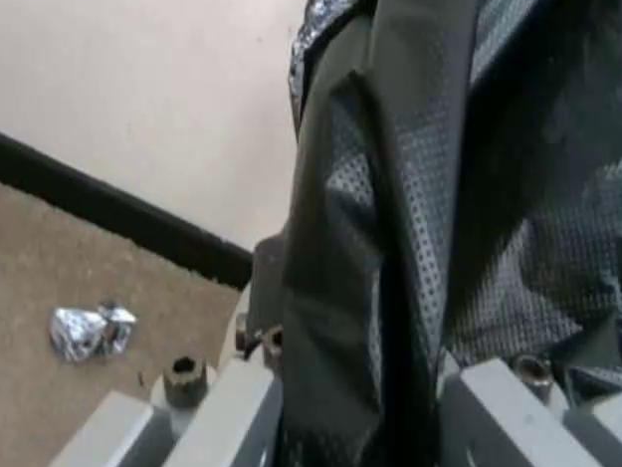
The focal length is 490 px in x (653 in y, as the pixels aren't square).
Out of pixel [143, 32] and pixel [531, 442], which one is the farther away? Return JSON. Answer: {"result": "pixel [143, 32]"}
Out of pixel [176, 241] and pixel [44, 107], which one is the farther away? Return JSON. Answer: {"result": "pixel [176, 241]"}
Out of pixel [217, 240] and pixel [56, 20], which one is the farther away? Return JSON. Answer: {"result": "pixel [217, 240]"}
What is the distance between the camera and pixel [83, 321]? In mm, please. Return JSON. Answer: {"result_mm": 541}
